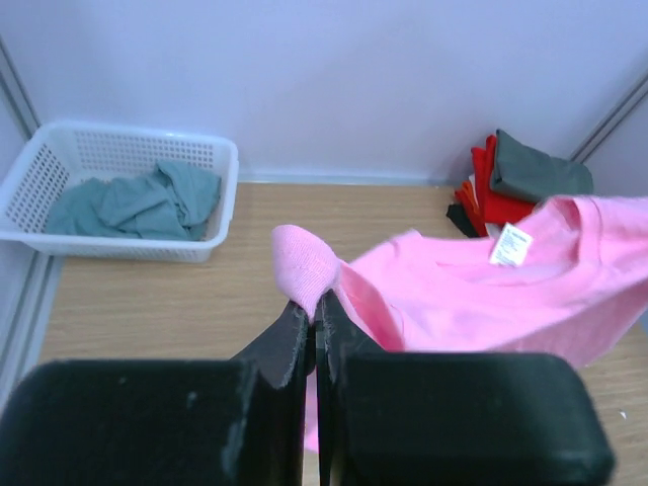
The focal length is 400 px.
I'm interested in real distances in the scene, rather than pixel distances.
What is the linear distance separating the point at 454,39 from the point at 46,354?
83.0 centimetres

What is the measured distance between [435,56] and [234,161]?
16.22 inches

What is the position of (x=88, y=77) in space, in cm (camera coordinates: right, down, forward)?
(-39.0, -27.7, 64.8)

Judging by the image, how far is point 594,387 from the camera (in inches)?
27.80

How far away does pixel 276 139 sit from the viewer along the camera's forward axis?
0.81 meters

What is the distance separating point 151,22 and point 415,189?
62.2cm

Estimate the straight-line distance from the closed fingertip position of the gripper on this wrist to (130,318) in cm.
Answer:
57.7

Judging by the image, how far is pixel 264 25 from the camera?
2.053 ft

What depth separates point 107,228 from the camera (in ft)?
2.23

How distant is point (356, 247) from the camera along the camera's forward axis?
2.626 feet

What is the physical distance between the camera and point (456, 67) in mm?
739

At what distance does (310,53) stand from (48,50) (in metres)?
0.41

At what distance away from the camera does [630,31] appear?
0.73 meters

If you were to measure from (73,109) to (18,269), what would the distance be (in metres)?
0.29

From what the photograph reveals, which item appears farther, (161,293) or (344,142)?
(344,142)

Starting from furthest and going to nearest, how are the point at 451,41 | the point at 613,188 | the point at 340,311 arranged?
1. the point at 613,188
2. the point at 451,41
3. the point at 340,311

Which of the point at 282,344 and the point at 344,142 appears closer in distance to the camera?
the point at 282,344

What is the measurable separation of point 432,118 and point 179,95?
0.50 meters

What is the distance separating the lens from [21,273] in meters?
0.65

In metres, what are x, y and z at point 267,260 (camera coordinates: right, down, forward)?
(-0.106, 0.029, 0.740)

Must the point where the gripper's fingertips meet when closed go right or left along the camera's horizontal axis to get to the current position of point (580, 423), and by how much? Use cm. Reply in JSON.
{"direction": "right", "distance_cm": 2.4}

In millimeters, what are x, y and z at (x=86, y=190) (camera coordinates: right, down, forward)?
(-441, -101, 728)

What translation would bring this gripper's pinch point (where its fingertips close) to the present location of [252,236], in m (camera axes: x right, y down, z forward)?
(-0.136, -0.035, 0.619)

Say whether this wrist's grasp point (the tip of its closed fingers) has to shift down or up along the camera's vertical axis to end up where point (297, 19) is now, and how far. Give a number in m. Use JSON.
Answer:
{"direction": "up", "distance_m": 0.376}

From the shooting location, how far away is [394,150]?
2.904ft

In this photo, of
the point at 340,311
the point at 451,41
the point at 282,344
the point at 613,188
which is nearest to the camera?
the point at 282,344
